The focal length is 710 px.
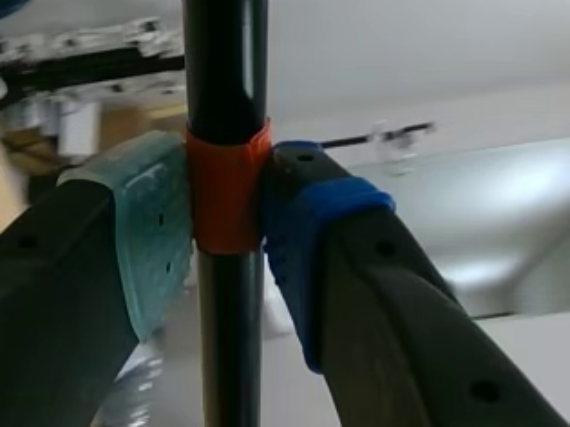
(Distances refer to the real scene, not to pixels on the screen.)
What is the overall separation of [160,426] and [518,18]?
180.7 cm

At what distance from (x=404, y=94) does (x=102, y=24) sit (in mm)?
1136

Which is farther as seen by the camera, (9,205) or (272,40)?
(272,40)

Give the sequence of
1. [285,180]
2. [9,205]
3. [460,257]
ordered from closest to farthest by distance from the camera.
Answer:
1. [285,180]
2. [9,205]
3. [460,257]

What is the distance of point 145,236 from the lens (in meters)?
0.111

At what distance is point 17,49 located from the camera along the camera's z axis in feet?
5.976

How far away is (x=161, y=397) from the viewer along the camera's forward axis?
2547mm

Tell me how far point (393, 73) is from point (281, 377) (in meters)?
1.108

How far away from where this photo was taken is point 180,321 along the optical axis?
2.611 meters

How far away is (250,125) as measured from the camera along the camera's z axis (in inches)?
4.58

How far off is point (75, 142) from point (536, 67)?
1594mm

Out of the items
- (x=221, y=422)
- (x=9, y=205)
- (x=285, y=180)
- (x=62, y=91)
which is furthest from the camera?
(x=62, y=91)

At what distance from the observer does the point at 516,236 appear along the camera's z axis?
2550 millimetres

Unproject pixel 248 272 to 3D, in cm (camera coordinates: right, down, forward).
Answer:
(-0.7, 1.1, 13.3)

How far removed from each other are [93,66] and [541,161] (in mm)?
1626

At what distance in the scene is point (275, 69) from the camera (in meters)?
2.284

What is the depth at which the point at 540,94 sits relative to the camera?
2611 mm

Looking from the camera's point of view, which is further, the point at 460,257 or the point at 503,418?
the point at 460,257

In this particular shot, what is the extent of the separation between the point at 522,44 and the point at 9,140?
165.8 cm

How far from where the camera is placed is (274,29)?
208.0 centimetres

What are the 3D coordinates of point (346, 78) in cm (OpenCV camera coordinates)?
(21.1, -46.4, 240.5)

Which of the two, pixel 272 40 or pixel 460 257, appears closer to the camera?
pixel 272 40

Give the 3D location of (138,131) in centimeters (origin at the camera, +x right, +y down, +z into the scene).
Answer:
(-48.4, -27.4, 233.4)
